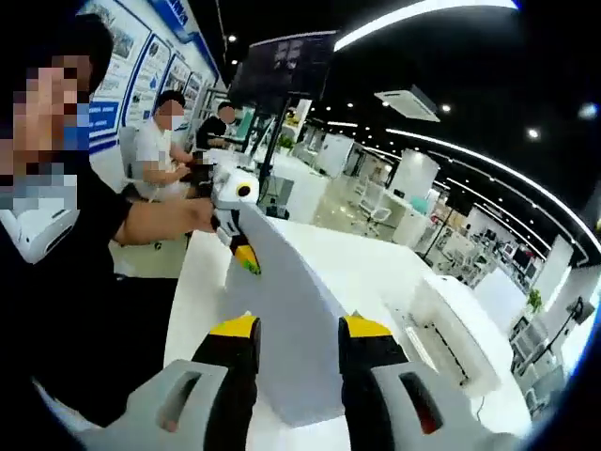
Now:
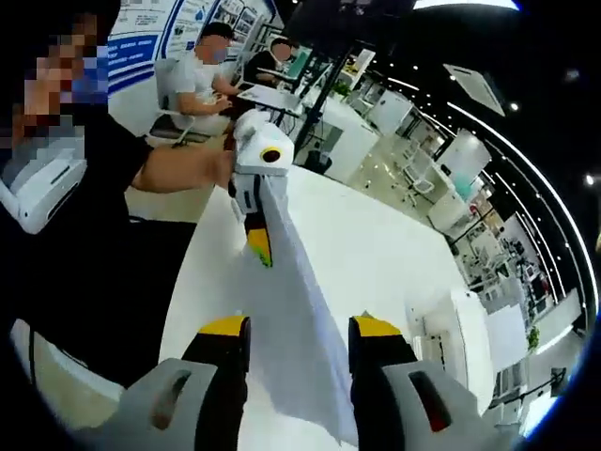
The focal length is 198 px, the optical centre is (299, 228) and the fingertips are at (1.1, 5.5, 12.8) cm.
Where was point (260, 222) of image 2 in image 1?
[244, 241]
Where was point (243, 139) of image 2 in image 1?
[220, 182]
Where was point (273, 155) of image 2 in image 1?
[245, 190]
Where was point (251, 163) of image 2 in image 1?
[228, 199]
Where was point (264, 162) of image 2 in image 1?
[238, 196]
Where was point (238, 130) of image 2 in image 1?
[216, 176]
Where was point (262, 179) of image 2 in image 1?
[239, 211]
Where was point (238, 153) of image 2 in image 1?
[218, 192]
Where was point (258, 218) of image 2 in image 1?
[242, 239]
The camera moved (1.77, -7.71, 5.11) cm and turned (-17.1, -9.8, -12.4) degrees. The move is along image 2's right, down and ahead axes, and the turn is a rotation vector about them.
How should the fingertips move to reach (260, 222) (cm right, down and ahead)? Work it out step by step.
In image 1: (244, 241)
Lens distortion: small
Without the rotation = (244, 241) rotated by (17.1, 9.8, 12.4) degrees = (283, 173)
Parallax in y = 173 - 222 = -49 px
Pixels from centre = 173 - 228 = -55 px
Depth = (focal length * move down - pixels from centre * move ahead) / parallax = (198 * (-7.71) - (-55) * 5.11) / (-49) = (-1526.58 - (-281.05)) / (-49) = -1245.53 / (-49) = 25.4 cm
Right of the camera = (x - centre x) * depth / focal length = (260 - 299) * 25.4 / 198 = -5.0 cm
Down from the camera = (y - centre y) * depth / focal length = (222 - 228) * 25.4 / 198 = -0.8 cm
From the fingertips = (right, down, depth) - fingertips = (-5.0, -0.8, 25.4) - (1.1, 5.5, 12.8) = (-6.1, -6.3, 12.6) cm
Is that point where the fingertips would close? no
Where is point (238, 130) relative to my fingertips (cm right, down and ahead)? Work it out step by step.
In image 1: (216, 176)
Lens distortion: too large to triangulate
Depth by eye ~ 22.5 cm
Right of the camera ~ -7.8 cm
Down from the camera ~ -12.7 cm
From the fingertips = (right, down, depth) - fingertips = (-7.8, -12.7, 22.5) - (1.1, 5.5, 12.8) = (-8.9, -18.2, 9.7) cm
Is that point where the fingertips would close? no
